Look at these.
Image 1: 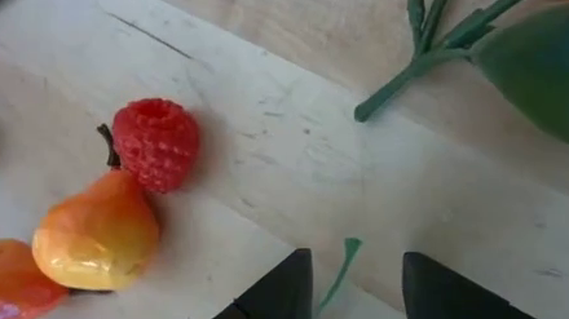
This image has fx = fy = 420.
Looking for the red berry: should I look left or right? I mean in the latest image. Left
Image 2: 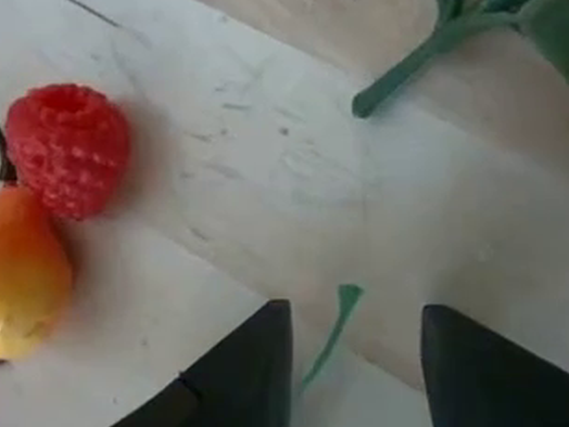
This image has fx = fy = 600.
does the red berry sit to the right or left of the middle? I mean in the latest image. Left
